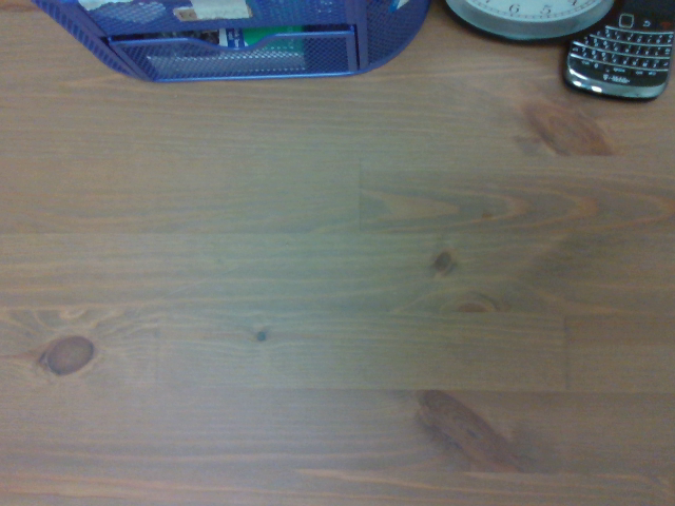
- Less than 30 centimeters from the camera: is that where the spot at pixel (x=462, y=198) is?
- nope
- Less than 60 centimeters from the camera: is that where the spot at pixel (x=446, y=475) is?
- yep
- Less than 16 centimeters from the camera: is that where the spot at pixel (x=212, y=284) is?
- nope
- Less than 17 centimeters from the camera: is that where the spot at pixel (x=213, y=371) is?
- nope
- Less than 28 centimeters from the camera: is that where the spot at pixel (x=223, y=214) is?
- nope
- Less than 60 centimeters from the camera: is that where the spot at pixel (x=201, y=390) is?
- yep
